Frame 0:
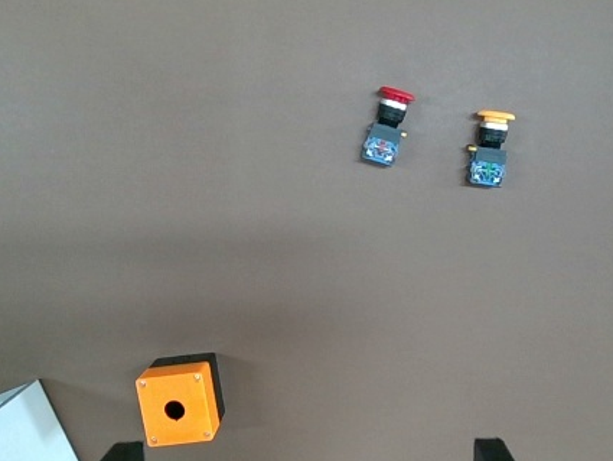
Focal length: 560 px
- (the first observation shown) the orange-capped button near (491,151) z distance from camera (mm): 566
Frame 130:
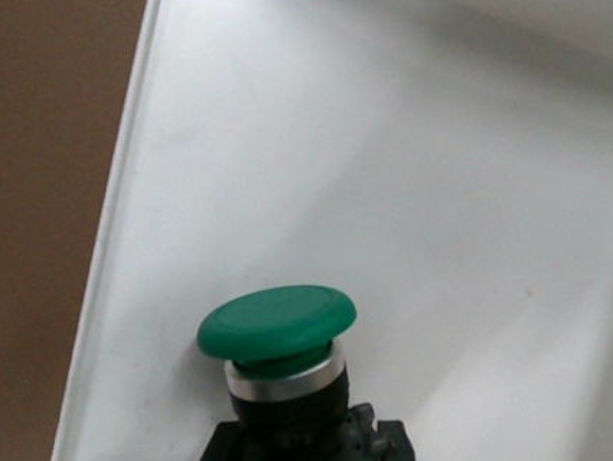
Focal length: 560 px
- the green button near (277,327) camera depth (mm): 126
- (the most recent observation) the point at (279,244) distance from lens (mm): 163
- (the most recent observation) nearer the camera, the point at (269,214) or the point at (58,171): point at (269,214)
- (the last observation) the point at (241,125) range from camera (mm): 156
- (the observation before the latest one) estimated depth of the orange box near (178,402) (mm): 602
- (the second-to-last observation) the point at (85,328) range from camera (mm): 654
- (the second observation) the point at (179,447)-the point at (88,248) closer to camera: point at (179,447)
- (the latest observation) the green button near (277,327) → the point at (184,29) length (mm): 82
